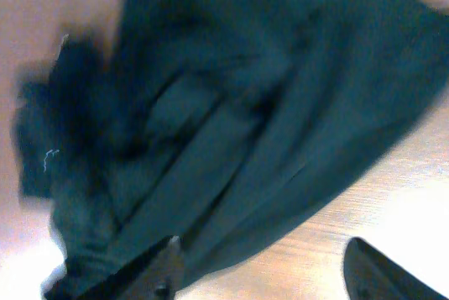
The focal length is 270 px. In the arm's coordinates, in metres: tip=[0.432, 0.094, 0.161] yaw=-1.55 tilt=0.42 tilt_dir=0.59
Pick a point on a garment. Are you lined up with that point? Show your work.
Garment: at (253, 97)
Where the gripper would land: (303, 176)
Offset right in the image ≈ -0.046 m
Offset up in the image ≈ 0.072 m
Image right, in the arm's axes = (cos(yaw), sin(yaw)) = (cos(-1.55), sin(-1.55)) = (0.021, -1.000)
Image up, in the arm's axes = (-sin(yaw), cos(yaw)) = (1.000, 0.021)
Move = offset right · image right + offset up · image up = -0.046 · (0.021, -1.000) + 0.072 · (1.000, 0.021) = (0.071, 0.048) m
New position = tip + move = (0.432, 0.094) + (0.071, 0.048) = (0.503, 0.142) m
Distance to move = √(0.071² + 0.048²) = 0.086 m
Lined up (within 0.02 m)? 0.086 ≥ 0.02, so no
